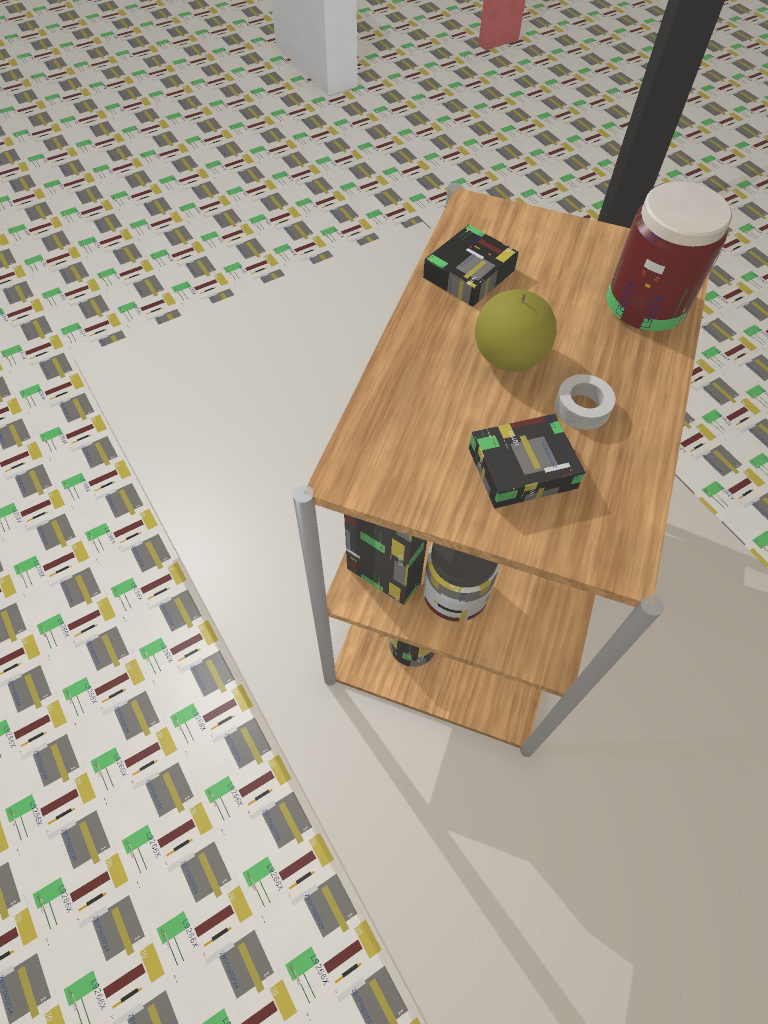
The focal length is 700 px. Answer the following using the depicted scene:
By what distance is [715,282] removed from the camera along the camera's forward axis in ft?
8.512

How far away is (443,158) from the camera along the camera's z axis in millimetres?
2957

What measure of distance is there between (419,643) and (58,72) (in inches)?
141.61

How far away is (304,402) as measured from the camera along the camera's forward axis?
4.513 ft

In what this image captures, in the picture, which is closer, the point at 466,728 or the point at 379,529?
the point at 379,529

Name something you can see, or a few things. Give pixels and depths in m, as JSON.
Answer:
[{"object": "box", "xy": [470, 265], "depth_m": 0.753}]

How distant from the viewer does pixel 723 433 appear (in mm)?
2231

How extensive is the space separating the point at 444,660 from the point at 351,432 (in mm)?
544

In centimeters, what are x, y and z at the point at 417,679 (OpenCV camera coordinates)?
(5.2, 25.8, 108.1)

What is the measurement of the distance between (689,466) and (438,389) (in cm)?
171.3

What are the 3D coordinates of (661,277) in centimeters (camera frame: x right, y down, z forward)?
(26.9, -22.7, 68.1)

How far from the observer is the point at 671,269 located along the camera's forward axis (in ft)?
2.199

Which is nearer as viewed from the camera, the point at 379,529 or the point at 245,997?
the point at 379,529

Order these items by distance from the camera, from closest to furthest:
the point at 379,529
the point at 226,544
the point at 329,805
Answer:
the point at 379,529 → the point at 329,805 → the point at 226,544

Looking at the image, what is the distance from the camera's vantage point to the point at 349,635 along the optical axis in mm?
1116

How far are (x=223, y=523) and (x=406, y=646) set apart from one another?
0.418m

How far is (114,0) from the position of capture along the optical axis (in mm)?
3600

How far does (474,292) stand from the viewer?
74.0 centimetres
